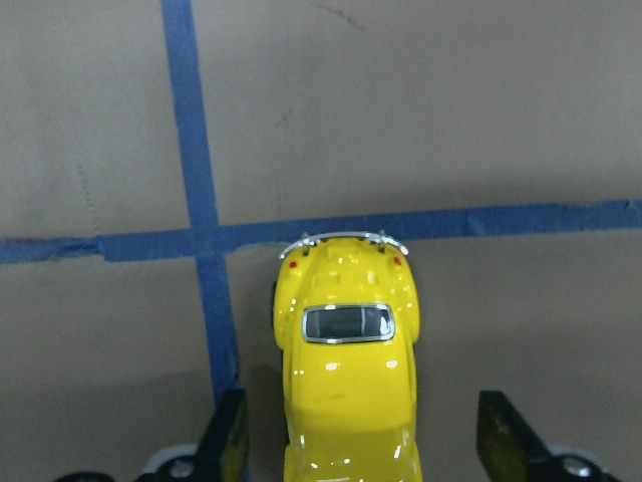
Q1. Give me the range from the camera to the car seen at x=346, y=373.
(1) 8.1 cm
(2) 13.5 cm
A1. (2) 13.5 cm

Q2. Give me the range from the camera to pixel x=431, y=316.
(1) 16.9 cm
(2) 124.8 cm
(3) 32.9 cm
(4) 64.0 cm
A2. (1) 16.9 cm

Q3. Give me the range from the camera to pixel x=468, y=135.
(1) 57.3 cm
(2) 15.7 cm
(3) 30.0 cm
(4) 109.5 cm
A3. (2) 15.7 cm

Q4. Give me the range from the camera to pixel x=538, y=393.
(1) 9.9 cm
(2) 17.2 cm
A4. (2) 17.2 cm

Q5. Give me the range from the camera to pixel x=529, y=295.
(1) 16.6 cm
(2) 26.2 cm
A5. (1) 16.6 cm

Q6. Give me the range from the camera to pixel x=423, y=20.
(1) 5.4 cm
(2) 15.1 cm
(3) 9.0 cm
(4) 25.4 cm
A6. (2) 15.1 cm

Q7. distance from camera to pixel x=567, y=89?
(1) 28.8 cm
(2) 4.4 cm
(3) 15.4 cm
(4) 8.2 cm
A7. (3) 15.4 cm

